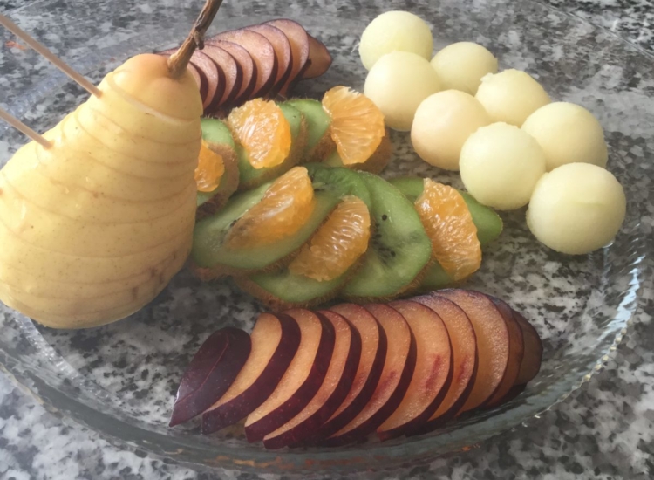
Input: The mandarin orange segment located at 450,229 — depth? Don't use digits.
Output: Twelve inches.
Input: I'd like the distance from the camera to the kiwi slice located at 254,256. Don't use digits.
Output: Eleven inches.
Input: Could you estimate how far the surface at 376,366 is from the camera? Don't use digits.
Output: Ten inches.
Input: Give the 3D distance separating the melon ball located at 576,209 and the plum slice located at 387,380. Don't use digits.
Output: Four inches.
